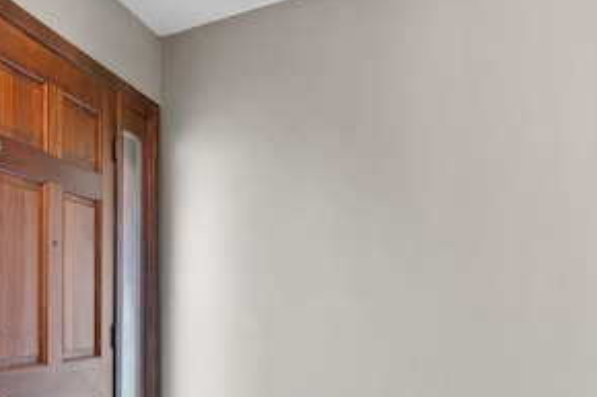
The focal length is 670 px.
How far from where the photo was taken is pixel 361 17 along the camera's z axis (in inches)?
105

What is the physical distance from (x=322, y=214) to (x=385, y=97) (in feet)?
1.58

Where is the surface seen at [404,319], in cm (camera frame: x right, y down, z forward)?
(37, 44, 243)

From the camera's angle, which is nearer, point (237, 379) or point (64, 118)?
point (64, 118)

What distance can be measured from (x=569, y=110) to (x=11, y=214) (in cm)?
176

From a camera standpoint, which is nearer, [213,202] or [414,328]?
[414,328]

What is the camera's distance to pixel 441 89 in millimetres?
2484

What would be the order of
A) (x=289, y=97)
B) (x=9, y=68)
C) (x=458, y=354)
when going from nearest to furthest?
(x=9, y=68)
(x=458, y=354)
(x=289, y=97)

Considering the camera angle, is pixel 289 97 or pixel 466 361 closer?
pixel 466 361

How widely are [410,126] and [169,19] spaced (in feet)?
3.72

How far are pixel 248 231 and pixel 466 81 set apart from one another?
38.3 inches

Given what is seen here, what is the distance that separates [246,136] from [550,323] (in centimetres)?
134

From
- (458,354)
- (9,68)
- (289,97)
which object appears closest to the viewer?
(9,68)

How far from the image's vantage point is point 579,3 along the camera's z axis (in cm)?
233

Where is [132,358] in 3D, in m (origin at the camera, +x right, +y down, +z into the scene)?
(-0.71, 0.69, 2.74)

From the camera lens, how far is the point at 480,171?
239 centimetres

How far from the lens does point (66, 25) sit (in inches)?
90.6

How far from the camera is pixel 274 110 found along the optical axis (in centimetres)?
277

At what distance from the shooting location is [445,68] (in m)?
2.49

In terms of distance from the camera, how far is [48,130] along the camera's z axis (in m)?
2.17

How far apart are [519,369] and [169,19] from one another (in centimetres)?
194

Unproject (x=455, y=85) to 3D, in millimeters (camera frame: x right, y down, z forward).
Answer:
(521, -374, 2467)

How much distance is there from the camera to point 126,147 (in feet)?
9.22
